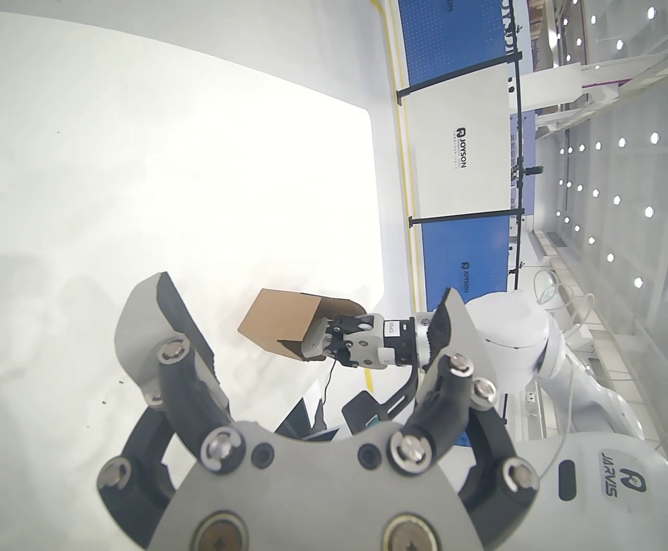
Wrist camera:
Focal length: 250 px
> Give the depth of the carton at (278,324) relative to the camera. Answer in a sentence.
I'd estimate 33.8 cm.
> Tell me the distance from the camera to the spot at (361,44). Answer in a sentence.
The depth is 202.2 cm.
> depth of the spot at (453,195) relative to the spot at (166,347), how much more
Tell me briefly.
Roughly 273.9 cm farther from the camera.
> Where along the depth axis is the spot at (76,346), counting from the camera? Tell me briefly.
Maybe 21.9 cm.
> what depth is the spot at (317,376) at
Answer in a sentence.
I'd estimate 57.4 cm.
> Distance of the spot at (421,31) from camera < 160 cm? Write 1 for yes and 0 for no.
0
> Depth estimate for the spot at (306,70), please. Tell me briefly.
Estimated at 144.8 cm.
